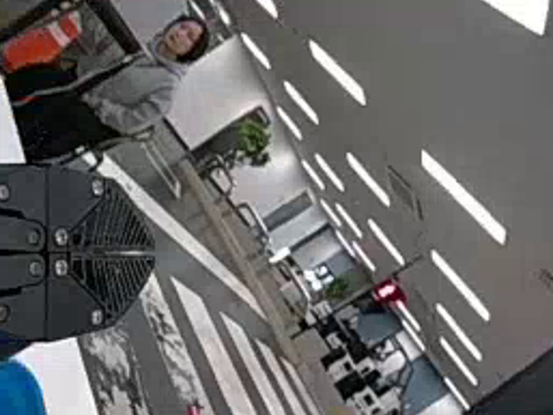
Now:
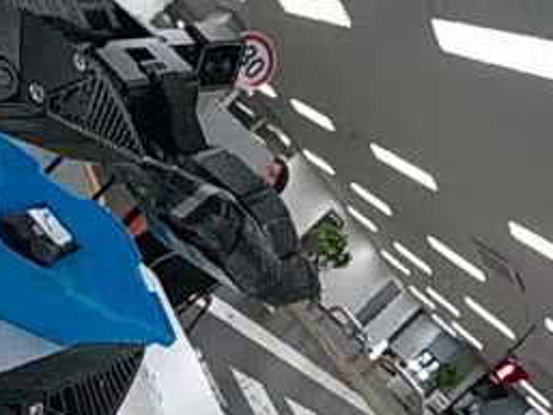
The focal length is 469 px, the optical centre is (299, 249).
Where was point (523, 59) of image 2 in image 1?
out of view
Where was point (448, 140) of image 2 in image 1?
[385, 54]
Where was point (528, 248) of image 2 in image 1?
[433, 180]
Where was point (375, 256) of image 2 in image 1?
[295, 165]
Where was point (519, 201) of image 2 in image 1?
[436, 131]
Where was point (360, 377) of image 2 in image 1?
[254, 274]
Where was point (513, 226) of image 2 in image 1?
[425, 157]
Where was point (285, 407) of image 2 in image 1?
[168, 284]
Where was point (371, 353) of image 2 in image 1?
[271, 256]
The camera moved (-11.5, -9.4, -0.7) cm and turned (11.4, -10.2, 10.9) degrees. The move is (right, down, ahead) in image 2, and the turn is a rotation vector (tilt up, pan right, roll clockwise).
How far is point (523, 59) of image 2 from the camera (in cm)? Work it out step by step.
Match in image 1: out of view, so can't triangulate
Depth by eye ≈ 267.6 cm
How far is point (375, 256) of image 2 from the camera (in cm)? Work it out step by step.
Match in image 1: (295, 165)
Lens distortion: small
Without the rotation = (295, 165) rotated by (-11.4, 10.2, -10.9) degrees = (371, 253)
Disparity in x = 371 − 375 = -4 px, too small to triangulate
Depth by eye ≈ 785.0 cm
